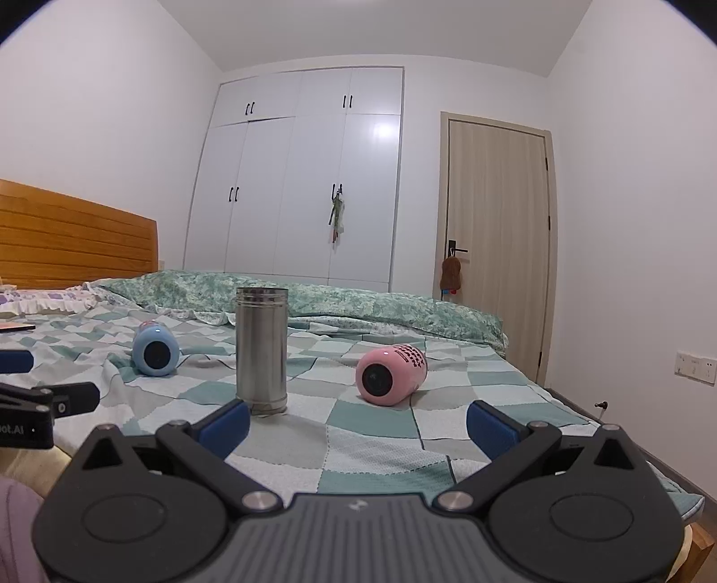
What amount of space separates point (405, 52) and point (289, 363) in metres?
2.89

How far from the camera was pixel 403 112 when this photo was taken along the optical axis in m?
2.21

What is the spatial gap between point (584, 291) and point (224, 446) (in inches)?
88.95

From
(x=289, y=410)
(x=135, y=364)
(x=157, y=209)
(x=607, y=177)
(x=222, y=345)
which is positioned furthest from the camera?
(x=157, y=209)

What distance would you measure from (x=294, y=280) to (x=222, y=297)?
1107 millimetres

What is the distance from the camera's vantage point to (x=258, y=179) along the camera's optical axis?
238.6 cm

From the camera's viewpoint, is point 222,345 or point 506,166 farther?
point 506,166

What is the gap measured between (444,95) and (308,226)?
1546 mm

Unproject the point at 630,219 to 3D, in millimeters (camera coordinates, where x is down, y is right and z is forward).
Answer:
(-549, 1418, 1251)

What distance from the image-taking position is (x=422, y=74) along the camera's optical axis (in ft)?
7.09

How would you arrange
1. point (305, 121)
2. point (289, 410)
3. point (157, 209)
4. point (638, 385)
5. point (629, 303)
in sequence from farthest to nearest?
point (305, 121) > point (157, 209) > point (629, 303) > point (638, 385) > point (289, 410)

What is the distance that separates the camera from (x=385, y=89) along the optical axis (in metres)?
2.21

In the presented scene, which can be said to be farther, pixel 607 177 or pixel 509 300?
pixel 509 300

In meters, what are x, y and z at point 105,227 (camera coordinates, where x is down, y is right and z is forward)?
(-0.590, -1.539, 1.526)

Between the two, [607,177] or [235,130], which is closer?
[607,177]

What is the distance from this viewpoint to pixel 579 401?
1.71 m

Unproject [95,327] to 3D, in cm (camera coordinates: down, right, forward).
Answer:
(0.9, -76.3, 74.4)

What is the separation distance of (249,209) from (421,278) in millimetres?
1414

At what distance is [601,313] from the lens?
1.57 meters

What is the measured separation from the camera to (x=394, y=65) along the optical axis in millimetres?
2183

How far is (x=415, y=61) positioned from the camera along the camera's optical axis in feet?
7.09

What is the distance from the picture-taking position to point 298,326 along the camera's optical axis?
109.6cm

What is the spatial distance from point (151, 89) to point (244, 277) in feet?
5.92
